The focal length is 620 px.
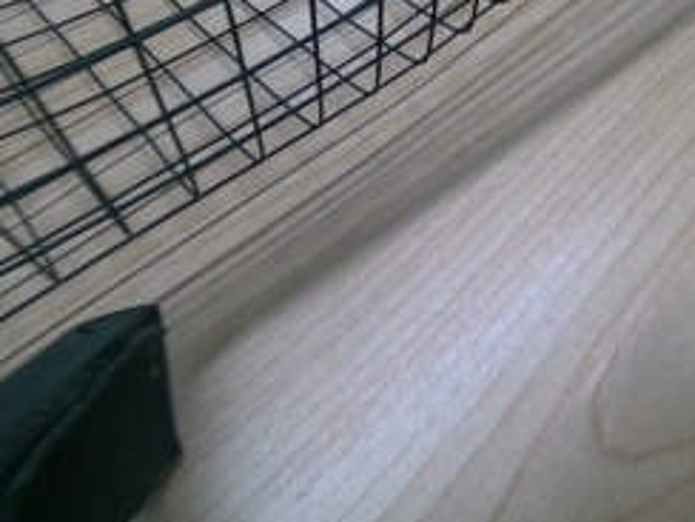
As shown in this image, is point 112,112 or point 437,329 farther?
point 112,112

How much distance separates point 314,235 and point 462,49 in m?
0.055

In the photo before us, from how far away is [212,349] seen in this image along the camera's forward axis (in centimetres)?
10.4

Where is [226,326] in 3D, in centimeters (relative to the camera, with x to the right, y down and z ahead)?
(-2.0, 1.1, 10.5)

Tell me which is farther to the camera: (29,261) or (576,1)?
(576,1)

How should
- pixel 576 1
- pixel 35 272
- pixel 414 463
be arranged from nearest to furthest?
pixel 414 463, pixel 35 272, pixel 576 1

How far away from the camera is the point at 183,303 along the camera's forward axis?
0.355ft

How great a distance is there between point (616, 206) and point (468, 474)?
57 millimetres

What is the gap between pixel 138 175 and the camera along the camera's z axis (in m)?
0.122

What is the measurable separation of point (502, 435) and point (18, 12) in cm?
13.8

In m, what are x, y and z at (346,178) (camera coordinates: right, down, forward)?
(0.000, -0.016, 0.119)

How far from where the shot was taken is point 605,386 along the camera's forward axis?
0.095 m

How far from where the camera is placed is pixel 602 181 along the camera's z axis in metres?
0.115

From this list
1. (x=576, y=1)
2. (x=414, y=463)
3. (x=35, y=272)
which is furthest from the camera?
(x=576, y=1)

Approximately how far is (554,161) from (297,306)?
2.23 inches

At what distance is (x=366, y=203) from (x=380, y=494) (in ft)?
0.170

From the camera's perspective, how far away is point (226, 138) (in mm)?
125

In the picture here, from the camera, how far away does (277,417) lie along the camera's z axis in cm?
9.7

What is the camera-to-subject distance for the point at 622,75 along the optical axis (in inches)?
5.02

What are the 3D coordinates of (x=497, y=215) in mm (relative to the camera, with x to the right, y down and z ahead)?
(28, -8, 113)

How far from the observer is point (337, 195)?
0.117 meters

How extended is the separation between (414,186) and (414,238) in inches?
0.45

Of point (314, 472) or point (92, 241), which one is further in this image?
point (92, 241)
